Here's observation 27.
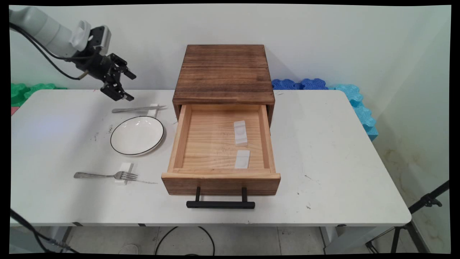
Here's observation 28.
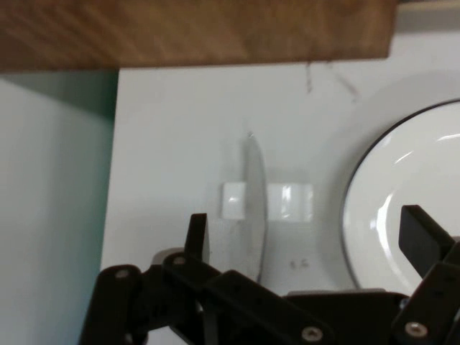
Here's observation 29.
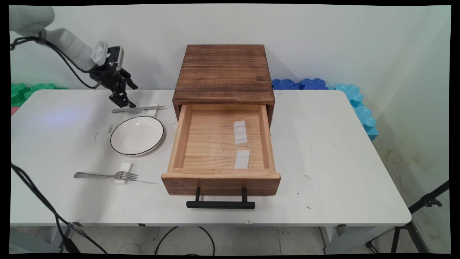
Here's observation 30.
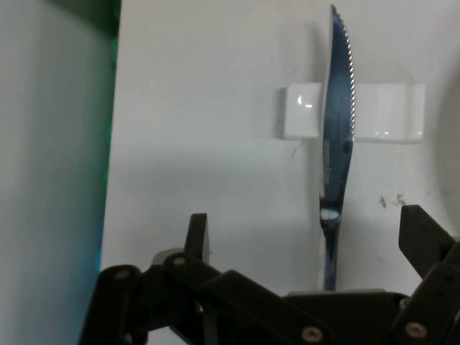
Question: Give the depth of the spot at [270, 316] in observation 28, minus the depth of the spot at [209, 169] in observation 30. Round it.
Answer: -0.18 m.

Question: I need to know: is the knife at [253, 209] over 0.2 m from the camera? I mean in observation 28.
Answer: Yes.

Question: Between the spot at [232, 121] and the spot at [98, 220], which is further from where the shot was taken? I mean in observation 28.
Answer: The spot at [98, 220].

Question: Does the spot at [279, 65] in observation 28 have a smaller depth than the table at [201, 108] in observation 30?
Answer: No.

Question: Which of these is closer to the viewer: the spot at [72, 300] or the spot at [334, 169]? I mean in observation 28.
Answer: The spot at [334, 169].

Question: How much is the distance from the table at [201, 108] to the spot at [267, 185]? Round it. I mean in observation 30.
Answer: 0.07 m.

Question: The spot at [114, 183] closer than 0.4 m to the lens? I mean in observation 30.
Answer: Yes.

